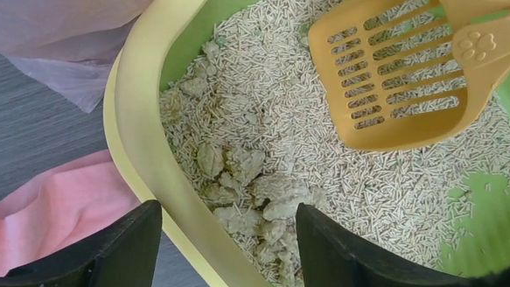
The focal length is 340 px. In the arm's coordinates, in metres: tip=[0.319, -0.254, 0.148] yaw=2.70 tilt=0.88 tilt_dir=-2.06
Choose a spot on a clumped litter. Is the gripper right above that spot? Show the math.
Clumped litter: at (255, 143)
Where the gripper would land: (221, 192)
Offset right in the image ≈ 0.024 m
Offset up in the image ≈ 0.036 m
Image right, in the arm's axes = (cos(yaw), sin(yaw)) = (cos(2.70), sin(2.70)) = (-0.904, 0.427)
Image up, in the arm's axes = (-sin(yaw), cos(yaw)) = (-0.427, -0.904)
Move = offset right × image right + offset up × image up = 0.024 × (-0.904, 0.427) + 0.036 × (-0.427, -0.904) = (-0.037, -0.022) m
Target = tip + move = (0.319, -0.254) + (-0.037, -0.022) = (0.282, -0.276) m
Length of the move = √((-0.037)² + (-0.022)²) = 0.043 m
Lined up (within 0.02 m)? 0.043 ≥ 0.02, so no
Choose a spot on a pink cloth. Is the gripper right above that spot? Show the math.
Pink cloth: at (81, 196)
Where the gripper would land: (221, 192)
Offset right in the image ≈ -0.104 m
Offset up in the image ≈ -0.005 m
Image right, in the arm's axes = (cos(yaw), sin(yaw)) = (cos(2.70), sin(2.70)) = (-0.904, 0.427)
Image up, in the arm's axes = (-sin(yaw), cos(yaw)) = (-0.427, -0.904)
Move = offset right × image right + offset up × image up = -0.104 × (-0.904, 0.427) + (-0.005) × (-0.427, -0.904) = (0.096, -0.040) m
Target = tip + move = (0.319, -0.254) + (0.096, -0.040) = (0.415, -0.294) m
Length of the move = √(0.096² + (-0.040)²) = 0.104 m
Lined up (within 0.02 m)? 0.104 ≥ 0.02, so no
